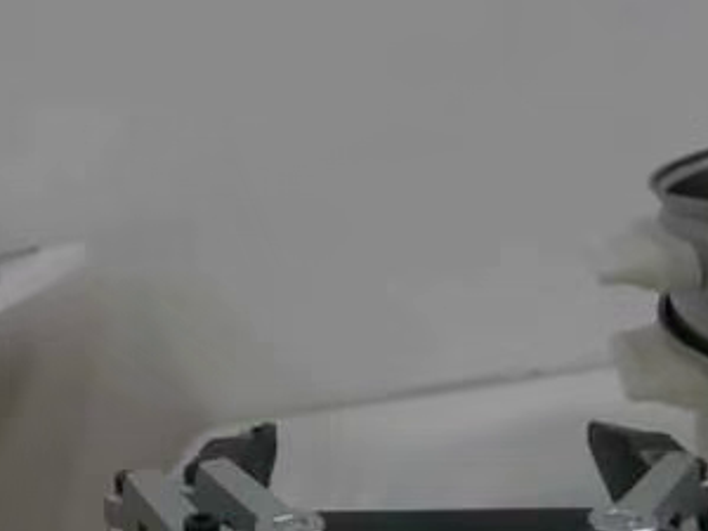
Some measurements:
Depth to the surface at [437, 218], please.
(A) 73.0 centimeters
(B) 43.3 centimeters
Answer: A
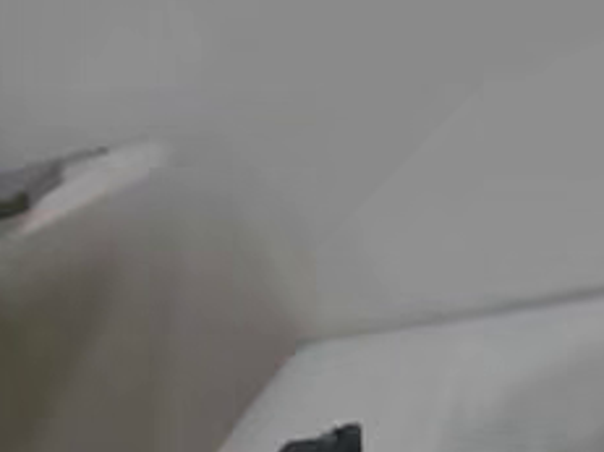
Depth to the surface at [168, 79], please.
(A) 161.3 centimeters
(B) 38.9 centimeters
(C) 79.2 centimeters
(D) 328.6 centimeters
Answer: C
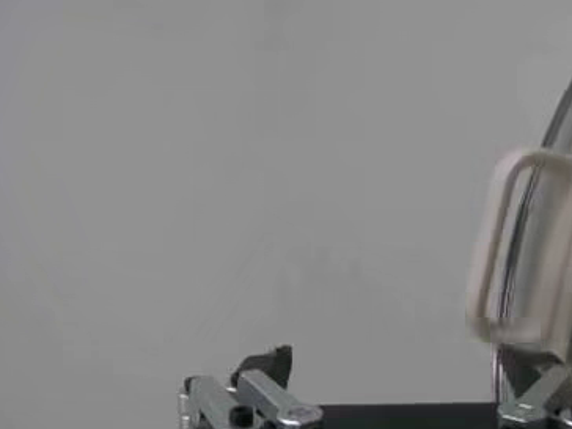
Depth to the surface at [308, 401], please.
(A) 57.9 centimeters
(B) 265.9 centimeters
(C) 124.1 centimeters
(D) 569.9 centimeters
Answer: A
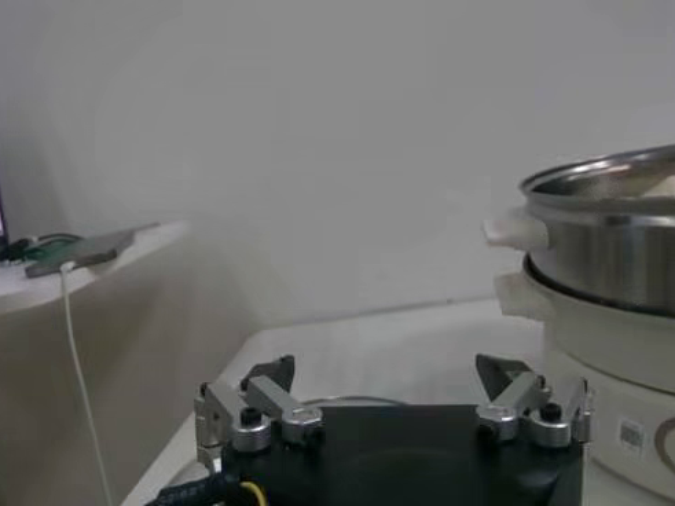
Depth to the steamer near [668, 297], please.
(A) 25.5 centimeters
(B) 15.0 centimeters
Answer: A
